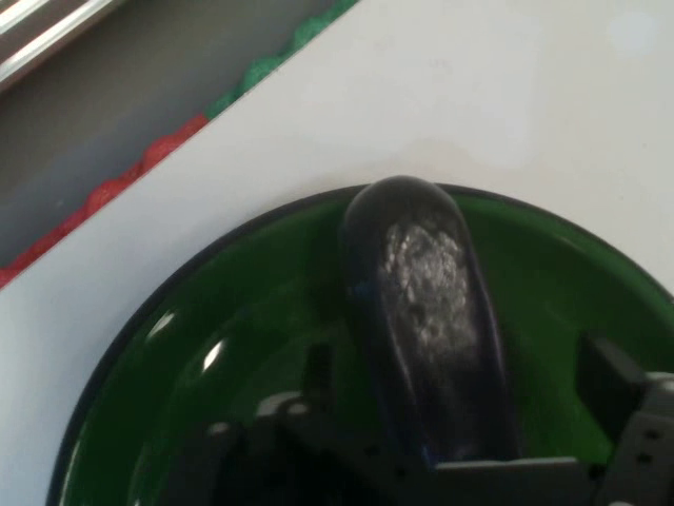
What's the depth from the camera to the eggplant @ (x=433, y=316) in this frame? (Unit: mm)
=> Depth: 196 millimeters.
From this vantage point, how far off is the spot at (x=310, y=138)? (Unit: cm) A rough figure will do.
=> The camera is 26 centimeters from the spot at (x=310, y=138).
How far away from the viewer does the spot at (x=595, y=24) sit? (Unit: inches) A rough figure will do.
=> Looks like 11 inches.
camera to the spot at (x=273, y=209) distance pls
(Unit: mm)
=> It's roughly 257 millimeters from the lens.
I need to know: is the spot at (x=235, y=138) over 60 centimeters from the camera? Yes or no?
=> no
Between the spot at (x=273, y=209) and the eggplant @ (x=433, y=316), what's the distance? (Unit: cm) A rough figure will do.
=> Around 9 centimeters.
